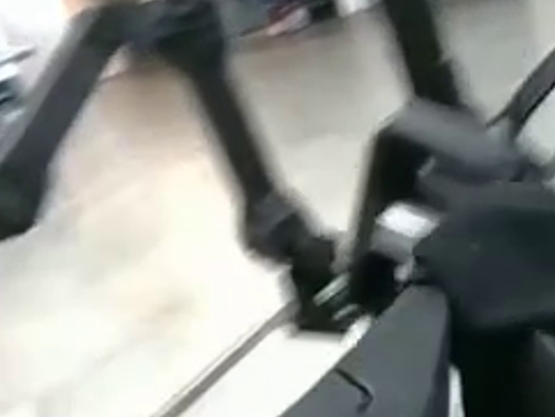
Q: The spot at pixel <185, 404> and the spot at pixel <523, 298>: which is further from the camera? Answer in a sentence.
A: Comparing the spot at pixel <185, 404> with the spot at pixel <523, 298>, the object at greater depth is the spot at pixel <185, 404>.
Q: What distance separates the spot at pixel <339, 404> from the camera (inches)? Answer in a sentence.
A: The spot at pixel <339, 404> is at a depth of 2.6 inches.
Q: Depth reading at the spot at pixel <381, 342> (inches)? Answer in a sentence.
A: The camera is separated from the spot at pixel <381, 342> by 3.2 inches.
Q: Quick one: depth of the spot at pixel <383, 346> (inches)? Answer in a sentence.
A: Looking through the camera, the spot at pixel <383, 346> is about 3.1 inches away.
